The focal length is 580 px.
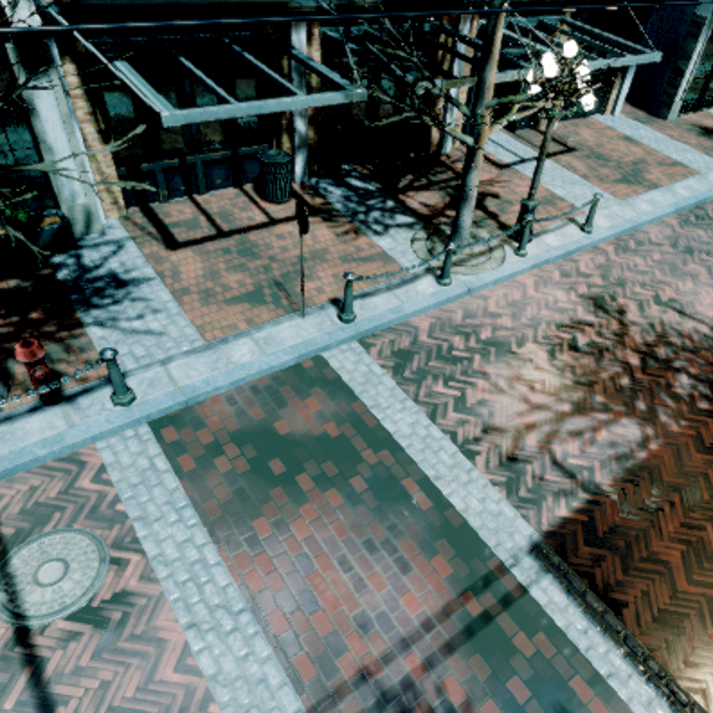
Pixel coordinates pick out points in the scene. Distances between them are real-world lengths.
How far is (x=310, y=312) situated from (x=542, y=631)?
224 inches

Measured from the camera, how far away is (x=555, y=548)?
661 centimetres

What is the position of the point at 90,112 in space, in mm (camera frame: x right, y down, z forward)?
(-4142, -3901, 9900)

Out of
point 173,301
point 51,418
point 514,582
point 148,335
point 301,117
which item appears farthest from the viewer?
point 301,117

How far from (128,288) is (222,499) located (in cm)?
424

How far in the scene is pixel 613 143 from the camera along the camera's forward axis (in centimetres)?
1551

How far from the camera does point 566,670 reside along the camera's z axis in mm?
5630

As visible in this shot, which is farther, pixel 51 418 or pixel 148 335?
pixel 148 335

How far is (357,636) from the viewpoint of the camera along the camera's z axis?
5.91 m

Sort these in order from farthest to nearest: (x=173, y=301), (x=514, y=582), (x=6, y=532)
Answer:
(x=173, y=301) → (x=6, y=532) → (x=514, y=582)

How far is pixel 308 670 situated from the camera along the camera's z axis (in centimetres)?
569

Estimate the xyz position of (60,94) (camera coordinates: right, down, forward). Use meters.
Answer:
(-4.24, -3.84, 9.14)

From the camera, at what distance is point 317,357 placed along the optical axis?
884 centimetres

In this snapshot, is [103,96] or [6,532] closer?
[6,532]

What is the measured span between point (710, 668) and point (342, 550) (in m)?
4.12

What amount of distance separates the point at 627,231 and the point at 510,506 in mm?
8028

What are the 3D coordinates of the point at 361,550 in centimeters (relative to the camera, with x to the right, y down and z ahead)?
(8, 218, 659)

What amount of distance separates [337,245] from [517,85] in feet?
26.0

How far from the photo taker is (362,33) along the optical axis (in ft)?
37.1

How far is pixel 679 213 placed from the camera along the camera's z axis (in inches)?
509

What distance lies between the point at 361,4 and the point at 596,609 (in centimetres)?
1080

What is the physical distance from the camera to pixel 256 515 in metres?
6.90

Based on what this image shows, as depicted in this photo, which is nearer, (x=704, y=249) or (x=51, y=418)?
(x=51, y=418)
